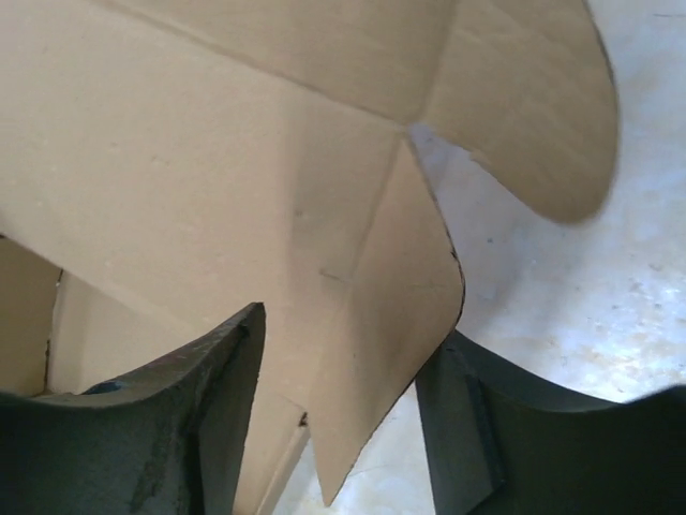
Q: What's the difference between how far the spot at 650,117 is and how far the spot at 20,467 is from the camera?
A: 6.2 inches
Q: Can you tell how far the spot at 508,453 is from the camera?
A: 2.6 inches
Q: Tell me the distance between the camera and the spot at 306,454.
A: 12.7 inches
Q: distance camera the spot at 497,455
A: 2.7 inches
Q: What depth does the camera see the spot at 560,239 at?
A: 8.7 inches
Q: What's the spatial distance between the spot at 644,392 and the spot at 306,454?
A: 9.0 inches
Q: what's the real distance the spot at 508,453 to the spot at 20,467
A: 2.5 inches
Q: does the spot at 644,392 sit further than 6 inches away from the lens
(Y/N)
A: Y
